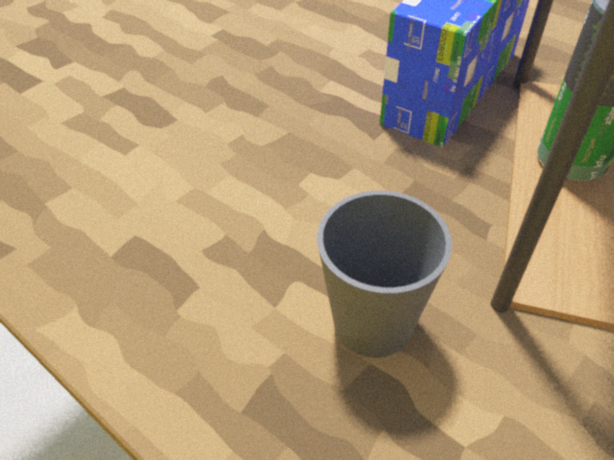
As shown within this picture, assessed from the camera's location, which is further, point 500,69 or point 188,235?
point 500,69

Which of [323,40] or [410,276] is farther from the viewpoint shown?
[323,40]

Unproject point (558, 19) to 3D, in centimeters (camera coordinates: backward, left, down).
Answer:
(-60.6, -26.3, -22.0)

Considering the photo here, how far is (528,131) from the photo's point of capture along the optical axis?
47.7cm

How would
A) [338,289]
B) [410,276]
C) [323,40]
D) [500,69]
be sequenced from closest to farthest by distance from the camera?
[338,289] → [410,276] → [500,69] → [323,40]

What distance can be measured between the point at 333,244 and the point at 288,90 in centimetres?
24.5

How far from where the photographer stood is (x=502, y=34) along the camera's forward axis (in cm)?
48.6

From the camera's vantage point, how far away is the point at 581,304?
14.37 inches

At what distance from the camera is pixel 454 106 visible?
0.45 metres

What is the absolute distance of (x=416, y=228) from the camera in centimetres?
32.9

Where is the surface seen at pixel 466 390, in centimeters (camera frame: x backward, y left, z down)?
(-33.5, -9.2, 9.3)

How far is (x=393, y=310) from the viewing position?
0.30m

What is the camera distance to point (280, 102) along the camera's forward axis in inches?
20.44

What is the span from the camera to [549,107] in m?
0.50

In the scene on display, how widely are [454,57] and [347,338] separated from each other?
0.22 metres

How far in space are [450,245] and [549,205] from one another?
53 millimetres

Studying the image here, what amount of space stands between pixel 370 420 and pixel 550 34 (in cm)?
45.5
